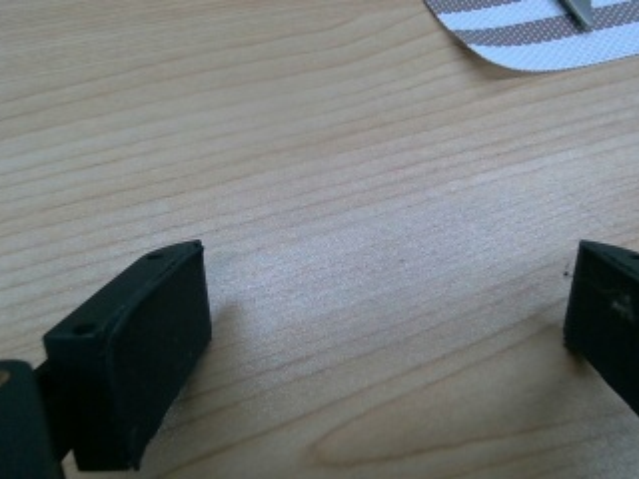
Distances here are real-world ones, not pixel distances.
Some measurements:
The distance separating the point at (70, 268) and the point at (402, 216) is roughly 8.7 centimetres.
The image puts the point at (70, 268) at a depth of 11.5 centimetres.
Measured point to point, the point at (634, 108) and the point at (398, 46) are 7.8 centimetres apart.
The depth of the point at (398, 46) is 14.6 centimetres.
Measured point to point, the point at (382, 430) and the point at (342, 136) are 8.1 centimetres apart.
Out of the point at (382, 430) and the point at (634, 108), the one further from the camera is the point at (634, 108).
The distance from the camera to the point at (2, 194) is 12.6 centimetres.
